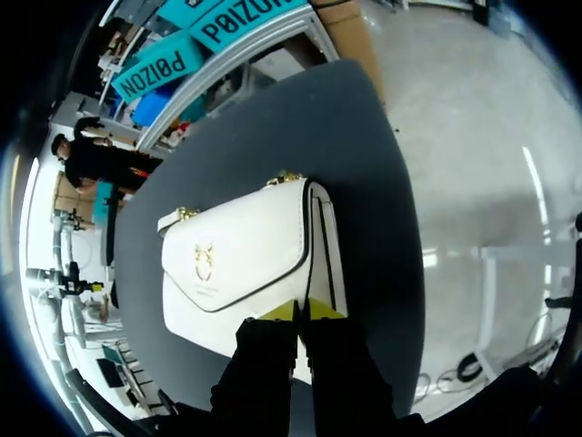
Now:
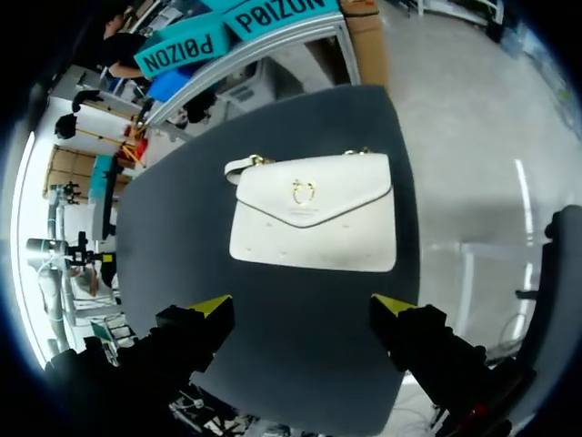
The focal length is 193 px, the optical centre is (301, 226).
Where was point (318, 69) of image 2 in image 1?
hidden
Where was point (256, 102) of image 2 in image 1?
hidden
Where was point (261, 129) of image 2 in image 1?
[215, 142]
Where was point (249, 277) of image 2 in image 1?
hidden
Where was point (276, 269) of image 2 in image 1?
hidden
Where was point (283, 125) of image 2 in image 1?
[235, 132]
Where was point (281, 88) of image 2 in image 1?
hidden
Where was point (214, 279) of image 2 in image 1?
hidden
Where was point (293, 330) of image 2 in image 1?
hidden
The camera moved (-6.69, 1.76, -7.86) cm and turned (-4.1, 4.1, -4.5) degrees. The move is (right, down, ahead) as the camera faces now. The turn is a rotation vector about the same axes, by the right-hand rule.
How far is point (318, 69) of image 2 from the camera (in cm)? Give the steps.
Same point in image 1: hidden, so can't triangulate
Depth by eye ~ 81.2 cm
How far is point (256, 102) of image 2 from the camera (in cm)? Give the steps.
Same point in image 1: hidden, so can't triangulate
Depth by eye ~ 105.7 cm
